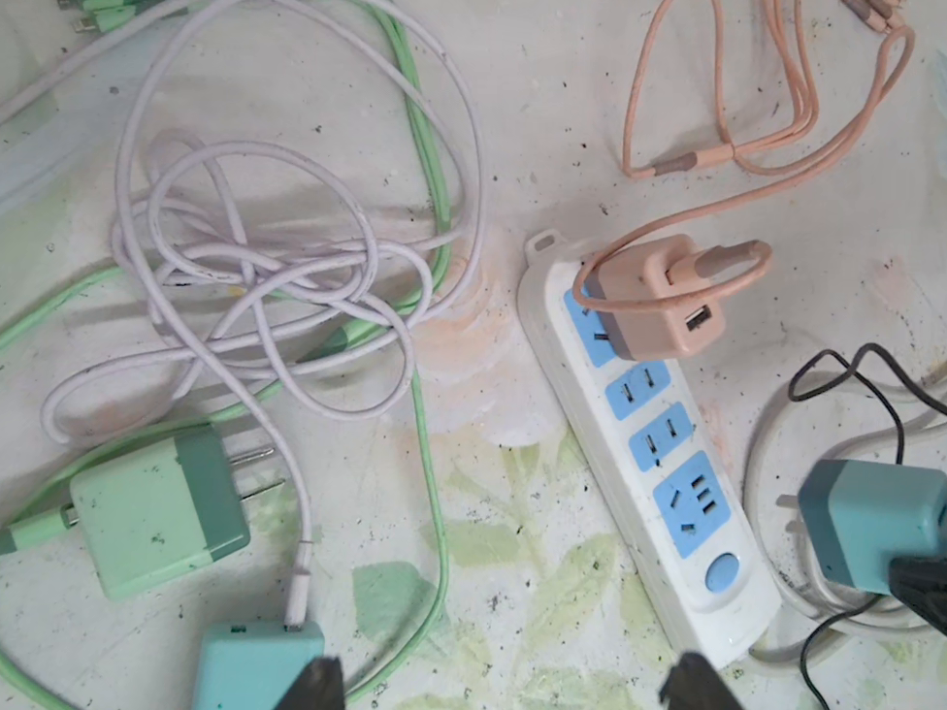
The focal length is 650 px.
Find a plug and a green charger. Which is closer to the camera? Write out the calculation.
Plug: pixel (659, 268), depth ≈ 24.2 cm
Green charger: pixel (154, 506), depth ≈ 21.1 cm
Compare the depths: 21.1 < 24.2
Closer to the camera: green charger
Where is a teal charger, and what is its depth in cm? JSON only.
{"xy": [878, 510], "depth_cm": 22.5}
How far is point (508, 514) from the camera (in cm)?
29.0
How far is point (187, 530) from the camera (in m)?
0.215
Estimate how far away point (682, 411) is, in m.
0.298
